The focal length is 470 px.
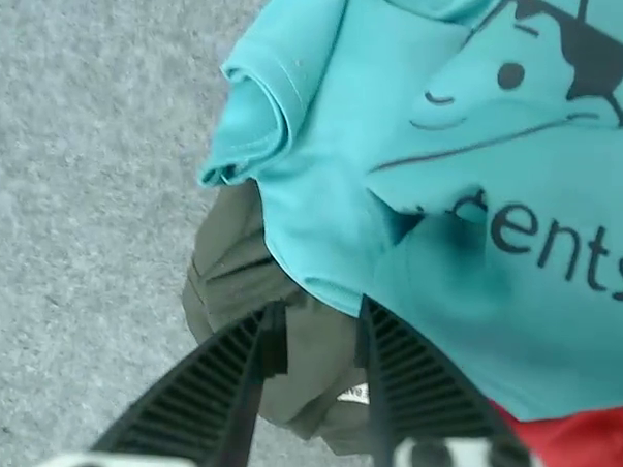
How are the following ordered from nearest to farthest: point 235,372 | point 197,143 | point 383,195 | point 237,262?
point 235,372, point 383,195, point 237,262, point 197,143

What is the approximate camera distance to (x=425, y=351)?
10.5 centimetres

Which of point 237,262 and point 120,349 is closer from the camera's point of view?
point 237,262

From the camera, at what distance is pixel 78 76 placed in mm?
257

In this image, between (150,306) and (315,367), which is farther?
(150,306)

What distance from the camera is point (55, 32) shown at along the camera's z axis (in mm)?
259

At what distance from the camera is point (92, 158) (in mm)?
256

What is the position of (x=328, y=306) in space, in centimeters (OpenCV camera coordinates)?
(0.7, 3.1, 19.6)

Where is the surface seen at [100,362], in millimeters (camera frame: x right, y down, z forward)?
(-116, 71, 257)

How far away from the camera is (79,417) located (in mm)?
260

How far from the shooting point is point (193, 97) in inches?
9.71

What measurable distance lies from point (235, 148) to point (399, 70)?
0.240 feet

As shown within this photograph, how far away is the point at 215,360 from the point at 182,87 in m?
0.185

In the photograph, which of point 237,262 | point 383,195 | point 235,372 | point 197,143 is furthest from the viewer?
point 197,143

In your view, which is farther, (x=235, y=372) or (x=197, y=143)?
(x=197, y=143)

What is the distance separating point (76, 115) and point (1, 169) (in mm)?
56

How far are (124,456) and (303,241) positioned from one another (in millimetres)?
117

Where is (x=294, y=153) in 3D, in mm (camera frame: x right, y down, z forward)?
(-7, -33, 191)

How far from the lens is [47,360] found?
262mm

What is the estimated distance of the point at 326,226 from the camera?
0.184 m

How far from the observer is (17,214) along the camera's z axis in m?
0.264

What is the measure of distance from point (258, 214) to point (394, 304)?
7.5 centimetres
